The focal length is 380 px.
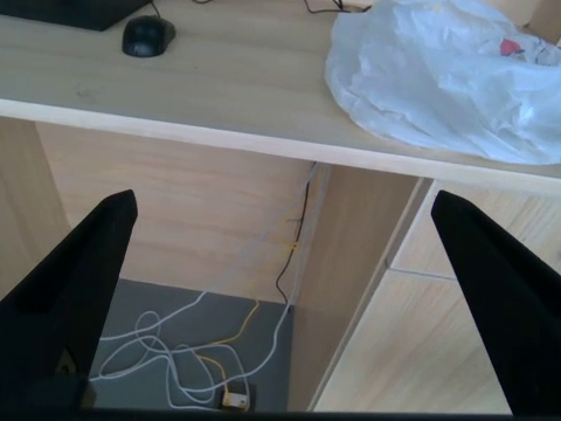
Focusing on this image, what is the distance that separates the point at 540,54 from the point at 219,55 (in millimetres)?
373

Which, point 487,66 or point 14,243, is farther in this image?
point 14,243

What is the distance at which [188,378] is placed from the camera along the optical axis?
110.0 cm

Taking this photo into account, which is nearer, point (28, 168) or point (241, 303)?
point (28, 168)

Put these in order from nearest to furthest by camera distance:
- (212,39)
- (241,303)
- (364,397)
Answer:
(212,39), (364,397), (241,303)

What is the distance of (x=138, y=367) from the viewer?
110.2 centimetres

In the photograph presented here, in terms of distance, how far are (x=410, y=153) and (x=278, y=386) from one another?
3.168 feet

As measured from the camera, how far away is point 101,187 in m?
1.018

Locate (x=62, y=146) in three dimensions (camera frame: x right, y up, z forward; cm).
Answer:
(-54.0, 15.8, 93.2)

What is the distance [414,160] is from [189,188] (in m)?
0.753

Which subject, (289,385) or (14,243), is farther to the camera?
(289,385)

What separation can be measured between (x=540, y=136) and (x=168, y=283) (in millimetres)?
1174

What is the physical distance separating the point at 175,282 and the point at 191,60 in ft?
3.170

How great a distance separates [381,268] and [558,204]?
182 millimetres

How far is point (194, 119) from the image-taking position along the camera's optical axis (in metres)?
0.338

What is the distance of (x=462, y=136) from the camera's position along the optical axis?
331 mm

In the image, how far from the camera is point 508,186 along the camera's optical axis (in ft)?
1.151

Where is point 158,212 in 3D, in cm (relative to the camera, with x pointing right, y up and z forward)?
(-34.0, -0.6, 106.5)

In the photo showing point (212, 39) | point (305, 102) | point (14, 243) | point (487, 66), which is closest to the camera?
point (487, 66)

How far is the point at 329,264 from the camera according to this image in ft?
2.527

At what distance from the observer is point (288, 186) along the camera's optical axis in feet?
3.189

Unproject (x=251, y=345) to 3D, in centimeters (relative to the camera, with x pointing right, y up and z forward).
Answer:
(-8.7, -41.7, 118.1)

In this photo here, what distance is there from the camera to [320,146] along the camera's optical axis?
0.332 meters
